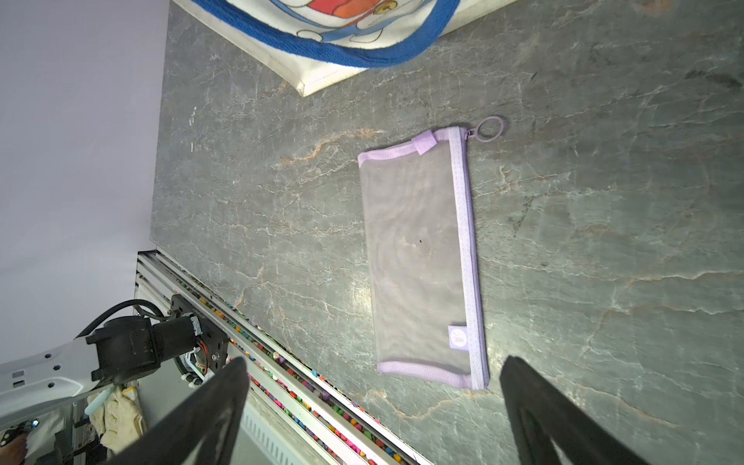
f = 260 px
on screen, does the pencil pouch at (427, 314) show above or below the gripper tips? In the picture, the pencil pouch at (427, 314) is above the gripper tips.
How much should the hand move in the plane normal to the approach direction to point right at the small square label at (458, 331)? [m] The sideways and vertical offset from the gripper's axis to the small square label at (458, 331) is 0.079 m right and 0.103 m down.
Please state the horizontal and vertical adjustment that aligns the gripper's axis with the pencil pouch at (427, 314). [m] Aligning the claw with the pencil pouch at (427, 314) in the tool frame takes 0.053 m right and 0.101 m down.
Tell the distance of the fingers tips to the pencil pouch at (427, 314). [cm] I estimate 17.7 cm.
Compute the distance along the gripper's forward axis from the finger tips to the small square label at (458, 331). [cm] Approx. 11.6 cm.
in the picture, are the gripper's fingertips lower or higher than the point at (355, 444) The gripper's fingertips are higher in the picture.
